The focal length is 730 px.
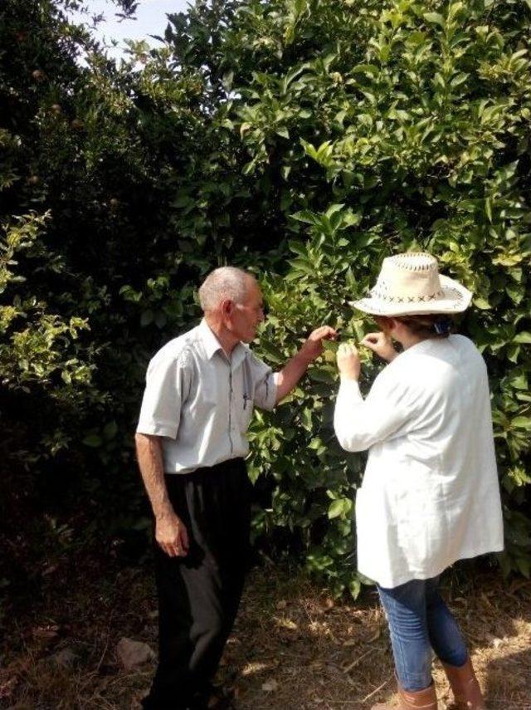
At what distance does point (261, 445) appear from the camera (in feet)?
11.9

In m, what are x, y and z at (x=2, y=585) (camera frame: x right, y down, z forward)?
(-1.18, 1.03, 3.28)

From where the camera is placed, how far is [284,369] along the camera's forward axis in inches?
126

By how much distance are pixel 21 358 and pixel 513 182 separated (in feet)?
7.80

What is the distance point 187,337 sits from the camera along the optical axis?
2.83m

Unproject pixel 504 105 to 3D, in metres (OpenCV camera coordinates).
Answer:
(1.08, -1.13, 3.30)

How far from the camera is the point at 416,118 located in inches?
135

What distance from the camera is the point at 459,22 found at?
11.2 feet

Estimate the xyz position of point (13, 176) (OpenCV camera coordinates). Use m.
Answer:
(-1.19, -0.84, 3.45)

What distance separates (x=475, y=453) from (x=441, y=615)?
752 millimetres

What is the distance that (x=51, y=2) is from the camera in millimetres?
3881

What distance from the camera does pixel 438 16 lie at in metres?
3.35

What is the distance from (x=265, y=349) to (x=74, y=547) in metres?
1.36

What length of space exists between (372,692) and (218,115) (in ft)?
9.73

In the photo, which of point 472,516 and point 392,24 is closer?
point 472,516

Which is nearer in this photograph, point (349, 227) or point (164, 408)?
point (164, 408)

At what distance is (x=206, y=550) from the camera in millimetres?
2930

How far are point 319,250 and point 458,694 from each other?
203cm

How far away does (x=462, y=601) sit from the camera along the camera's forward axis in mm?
3965

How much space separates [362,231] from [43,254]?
1.58 meters
